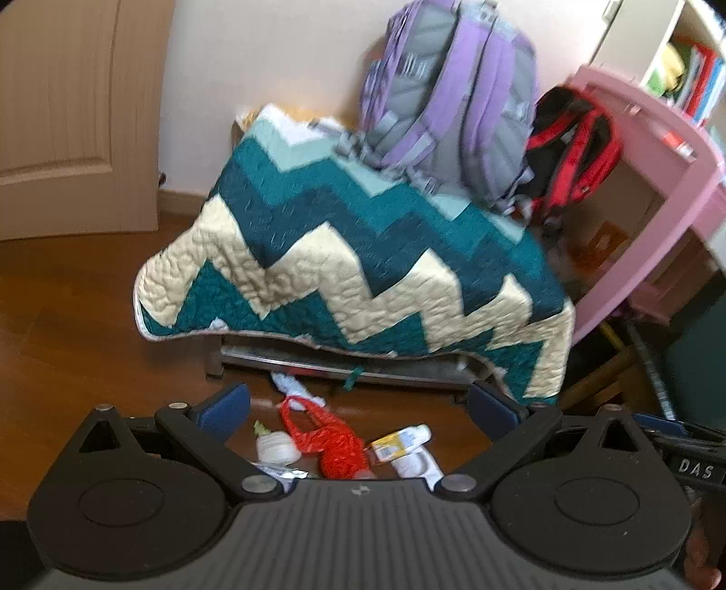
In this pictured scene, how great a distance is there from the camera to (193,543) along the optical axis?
0.132 ft

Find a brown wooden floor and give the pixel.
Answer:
(68, 327)

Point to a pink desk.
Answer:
[678,203]

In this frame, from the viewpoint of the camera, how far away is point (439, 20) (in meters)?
0.47

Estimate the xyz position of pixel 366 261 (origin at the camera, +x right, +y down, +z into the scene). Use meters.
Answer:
(0.008, -0.050, 0.408)

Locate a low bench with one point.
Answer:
[344, 363]

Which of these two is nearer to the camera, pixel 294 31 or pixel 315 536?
pixel 315 536

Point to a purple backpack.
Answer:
[453,91]

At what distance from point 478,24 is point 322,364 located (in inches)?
28.87

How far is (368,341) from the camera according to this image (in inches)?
19.95

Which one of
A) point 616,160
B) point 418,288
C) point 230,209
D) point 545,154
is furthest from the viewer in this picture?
point 545,154

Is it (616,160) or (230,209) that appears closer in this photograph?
(230,209)

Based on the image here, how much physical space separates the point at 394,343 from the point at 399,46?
0.54m

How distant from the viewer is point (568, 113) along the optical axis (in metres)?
0.57

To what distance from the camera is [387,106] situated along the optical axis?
0.54 m

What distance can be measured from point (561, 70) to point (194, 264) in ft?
3.01

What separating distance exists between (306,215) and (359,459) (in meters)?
0.43

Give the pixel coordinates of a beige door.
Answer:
[76,113]

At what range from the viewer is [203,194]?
2.812 ft

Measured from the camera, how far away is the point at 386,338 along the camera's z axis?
503 millimetres

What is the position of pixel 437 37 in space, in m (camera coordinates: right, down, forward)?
(0.143, -0.494, 0.479)

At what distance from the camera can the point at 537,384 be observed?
58.3cm

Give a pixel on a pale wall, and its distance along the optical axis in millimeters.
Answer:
(272, 54), 590 millimeters
